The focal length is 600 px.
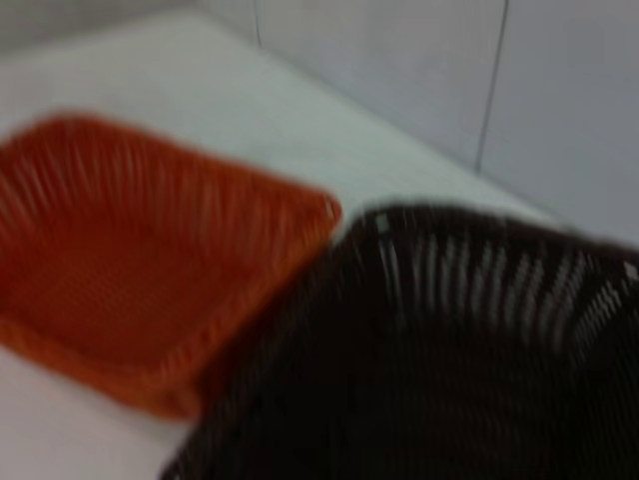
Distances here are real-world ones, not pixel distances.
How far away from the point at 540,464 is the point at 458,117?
1.059ft

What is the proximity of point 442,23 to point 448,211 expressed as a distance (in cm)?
22.3

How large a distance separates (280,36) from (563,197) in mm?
398

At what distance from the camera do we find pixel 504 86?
0.51 metres

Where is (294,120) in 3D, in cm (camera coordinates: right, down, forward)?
(-3.4, -12.8, 64.1)

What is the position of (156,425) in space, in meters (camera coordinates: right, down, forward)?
(-0.106, 0.115, 0.380)

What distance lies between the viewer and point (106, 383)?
0.998ft

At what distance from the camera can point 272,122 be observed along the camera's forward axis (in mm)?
640

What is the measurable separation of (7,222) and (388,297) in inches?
11.81

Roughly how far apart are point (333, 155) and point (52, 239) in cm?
26.4

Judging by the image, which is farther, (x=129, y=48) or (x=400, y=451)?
(x=129, y=48)

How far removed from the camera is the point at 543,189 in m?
0.52

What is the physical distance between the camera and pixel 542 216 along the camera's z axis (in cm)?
52.8

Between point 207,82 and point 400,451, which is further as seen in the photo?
point 207,82

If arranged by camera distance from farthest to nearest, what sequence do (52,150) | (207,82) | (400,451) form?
(207,82)
(52,150)
(400,451)

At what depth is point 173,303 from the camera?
0.45 meters

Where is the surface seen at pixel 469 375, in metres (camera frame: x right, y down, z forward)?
(0.093, 0.087, 0.394)

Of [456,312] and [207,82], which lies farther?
[207,82]

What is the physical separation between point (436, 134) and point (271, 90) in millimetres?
206

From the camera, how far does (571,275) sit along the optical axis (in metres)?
0.37

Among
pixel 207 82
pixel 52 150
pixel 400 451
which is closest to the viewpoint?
pixel 400 451

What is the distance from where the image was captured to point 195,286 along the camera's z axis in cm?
45.7

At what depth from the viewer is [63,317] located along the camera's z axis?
1.434 ft
